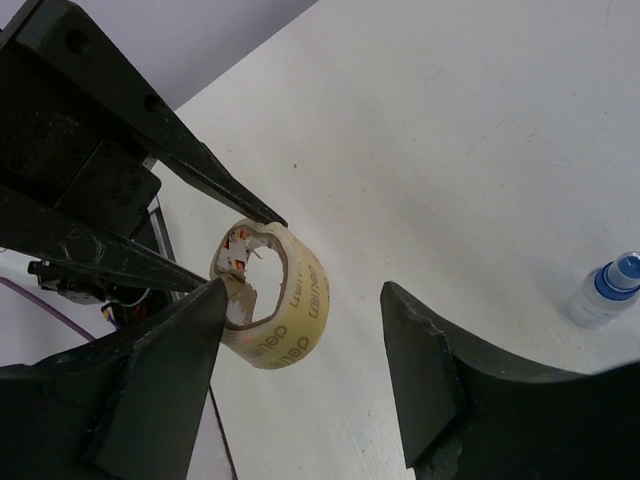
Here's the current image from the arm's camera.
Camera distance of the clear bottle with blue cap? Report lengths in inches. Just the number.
9
